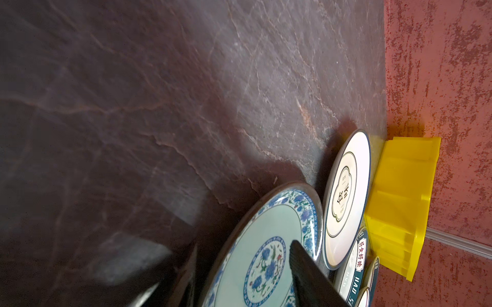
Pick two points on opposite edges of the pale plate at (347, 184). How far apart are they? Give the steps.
Real size ≈ 17.4 cm
Opposite edges: (329, 268), (360, 129)
Size in the image = √((360 − 329)² + (268 − 129)²) = 142 px
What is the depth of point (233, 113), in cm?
10.6
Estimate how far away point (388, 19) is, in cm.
34.0
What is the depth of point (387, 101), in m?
0.448
